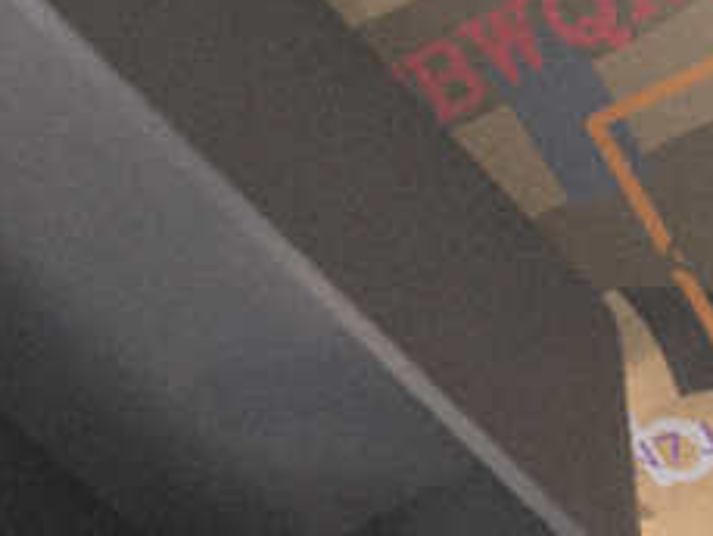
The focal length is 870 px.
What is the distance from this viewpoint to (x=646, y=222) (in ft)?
0.402

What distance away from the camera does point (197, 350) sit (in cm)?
15.0

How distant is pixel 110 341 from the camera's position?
0.153 metres

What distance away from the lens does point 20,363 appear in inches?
6.32

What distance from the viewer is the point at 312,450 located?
0.157 metres

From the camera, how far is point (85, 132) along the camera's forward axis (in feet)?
0.428

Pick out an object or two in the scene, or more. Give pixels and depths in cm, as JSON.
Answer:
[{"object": "tray", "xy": [42, 275], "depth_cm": 14.8}]

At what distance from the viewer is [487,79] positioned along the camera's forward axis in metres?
0.116
